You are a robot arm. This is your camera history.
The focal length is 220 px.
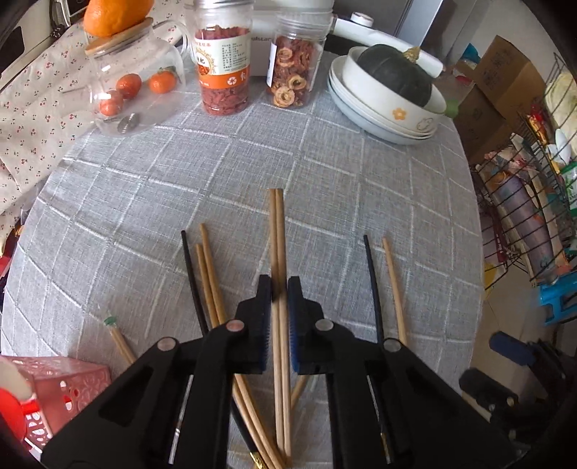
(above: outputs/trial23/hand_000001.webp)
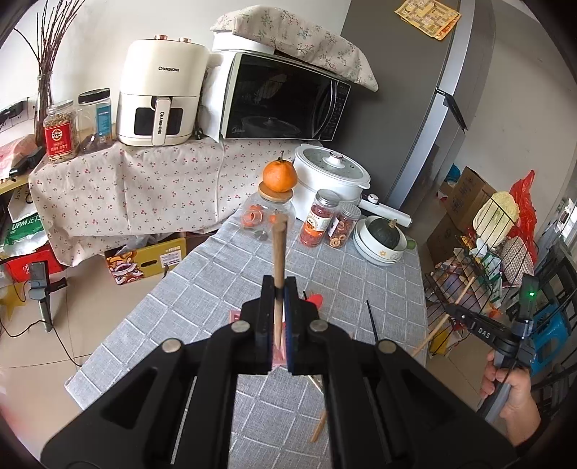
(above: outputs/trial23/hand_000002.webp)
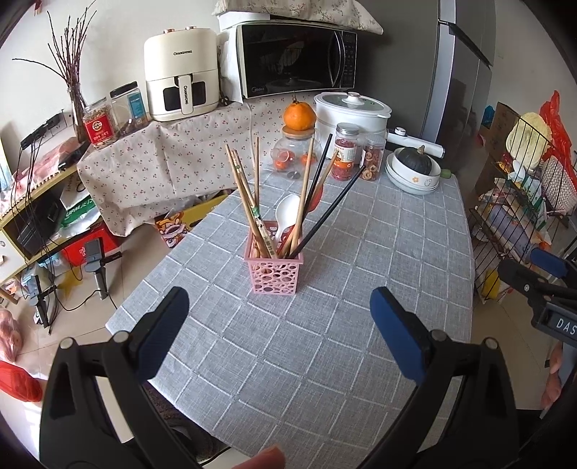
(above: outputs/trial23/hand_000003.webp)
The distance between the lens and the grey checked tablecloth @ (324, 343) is 29 centimeters.
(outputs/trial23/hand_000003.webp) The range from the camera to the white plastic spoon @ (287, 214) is 32 centimeters.
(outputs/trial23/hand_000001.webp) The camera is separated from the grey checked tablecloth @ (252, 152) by 21 centimeters.
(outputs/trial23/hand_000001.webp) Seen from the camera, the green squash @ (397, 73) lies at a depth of 17 centimeters.
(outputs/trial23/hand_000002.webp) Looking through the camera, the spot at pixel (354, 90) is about 80 centimeters away.
